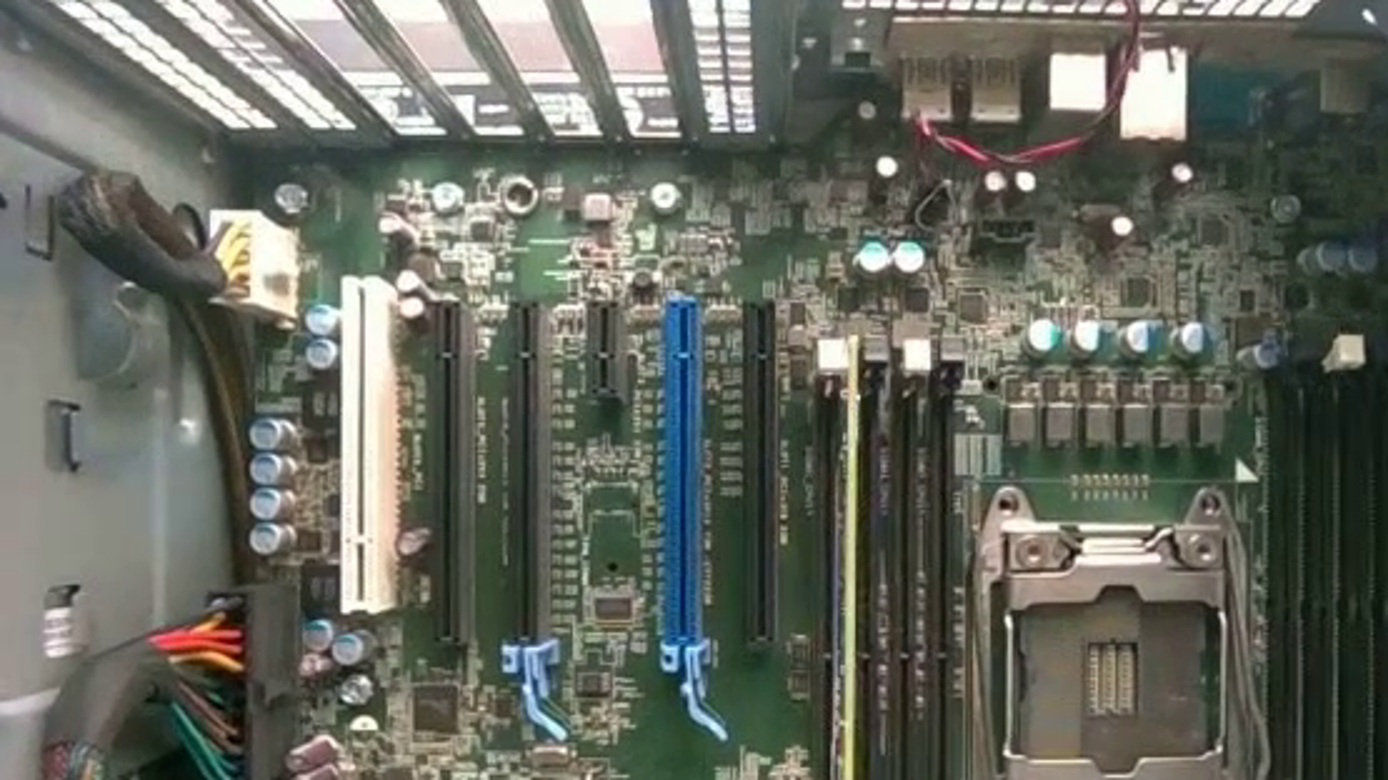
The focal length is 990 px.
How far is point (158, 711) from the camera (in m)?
0.21
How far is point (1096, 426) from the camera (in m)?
0.26
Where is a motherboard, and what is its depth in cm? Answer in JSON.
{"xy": [586, 418], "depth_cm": 26.5}
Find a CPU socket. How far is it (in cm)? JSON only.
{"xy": [1114, 693], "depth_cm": 26.8}
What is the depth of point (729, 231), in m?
0.27
